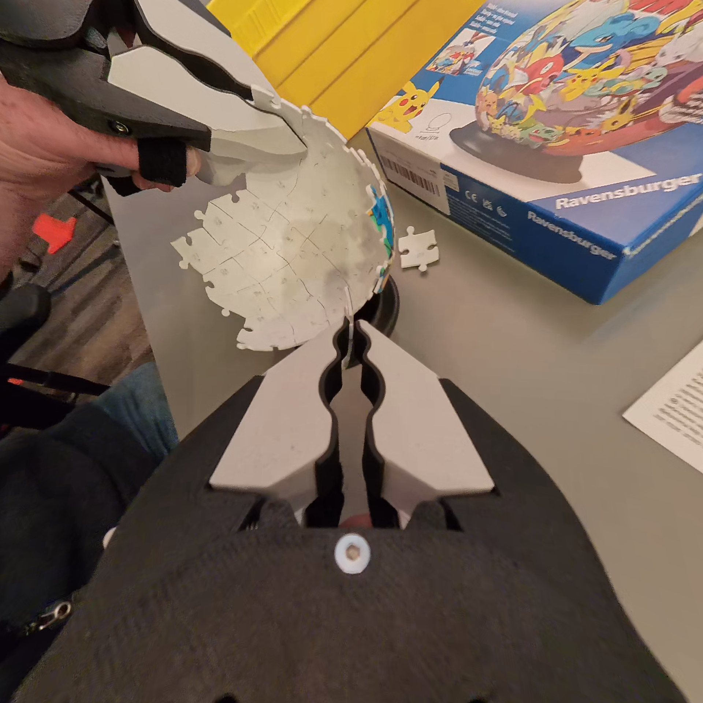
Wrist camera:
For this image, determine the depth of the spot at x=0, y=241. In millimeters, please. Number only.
197
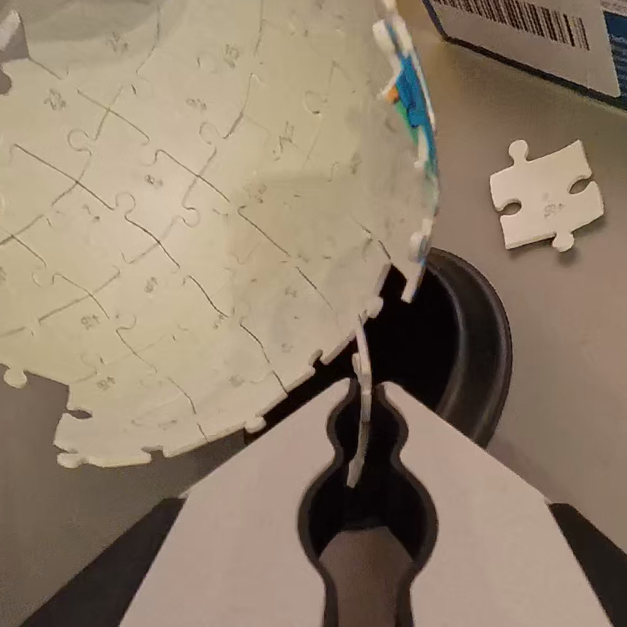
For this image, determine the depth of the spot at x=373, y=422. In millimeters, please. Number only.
124
